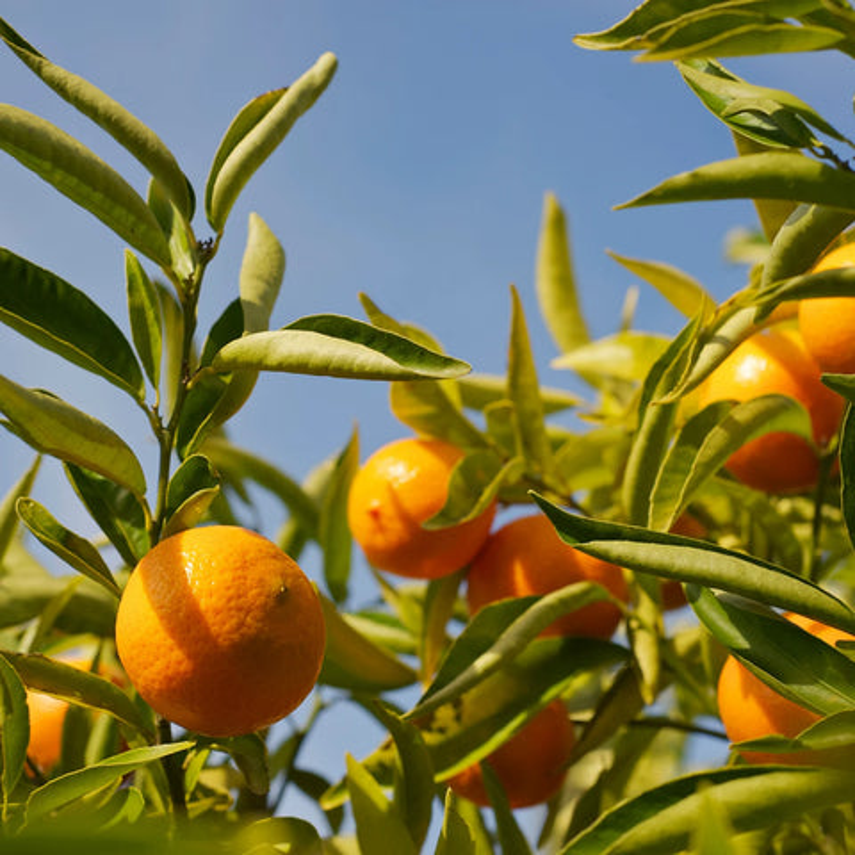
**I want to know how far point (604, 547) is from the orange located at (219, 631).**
About 123 mm

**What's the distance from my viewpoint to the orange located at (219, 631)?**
About 526 mm

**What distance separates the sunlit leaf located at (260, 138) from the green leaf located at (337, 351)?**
About 101 mm

